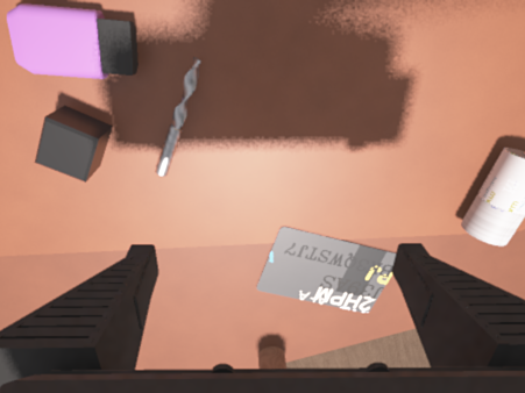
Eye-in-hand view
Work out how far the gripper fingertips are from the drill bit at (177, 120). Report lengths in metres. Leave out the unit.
0.094

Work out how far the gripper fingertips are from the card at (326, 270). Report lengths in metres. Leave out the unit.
0.114

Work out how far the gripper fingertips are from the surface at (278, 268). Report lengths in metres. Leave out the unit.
0.104

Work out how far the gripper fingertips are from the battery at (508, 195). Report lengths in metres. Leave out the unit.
0.142

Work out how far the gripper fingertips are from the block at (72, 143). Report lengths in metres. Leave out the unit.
0.111

